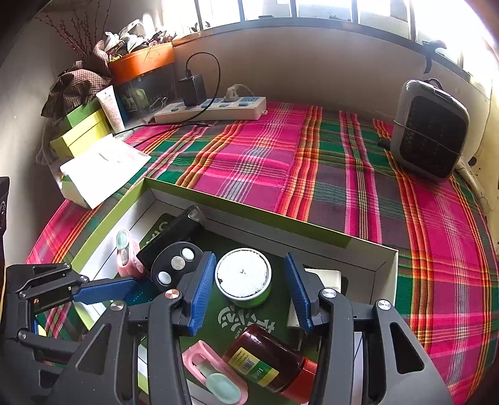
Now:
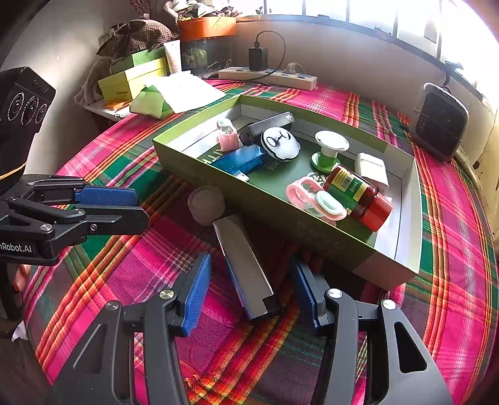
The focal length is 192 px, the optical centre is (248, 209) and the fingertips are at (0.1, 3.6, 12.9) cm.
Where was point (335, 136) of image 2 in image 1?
[250, 266]
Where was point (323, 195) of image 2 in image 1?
[216, 381]
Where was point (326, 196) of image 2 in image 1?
[221, 382]
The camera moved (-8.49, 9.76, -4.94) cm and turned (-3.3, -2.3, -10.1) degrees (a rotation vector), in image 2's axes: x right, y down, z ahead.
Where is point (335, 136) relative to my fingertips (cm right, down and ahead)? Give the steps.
Match in image 1: (250, 266)
Lens distortion: too large to triangulate
Depth ≈ 16.6 cm
Right of the camera ≈ 8.6 cm
Down from the camera ≈ -7.2 cm
Offset = (right, down, depth) − fingertips = (8.6, -7.2, 16.6) − (0.1, 3.6, 12.9) = (8.5, -10.8, 3.7) cm
Is that point where the fingertips would close? no
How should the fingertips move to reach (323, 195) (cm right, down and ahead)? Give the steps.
Match in image 1: (216, 381)
Lens distortion: too large to triangulate
Depth ≈ 13.0 cm
Right of the camera ≈ 5.4 cm
Down from the camera ≈ -1.0 cm
Offset = (right, down, depth) − fingertips = (5.4, -1.0, 13.0) − (0.1, 3.6, 12.9) = (5.3, -4.6, 0.1) cm
Is that point where the fingertips would close? no
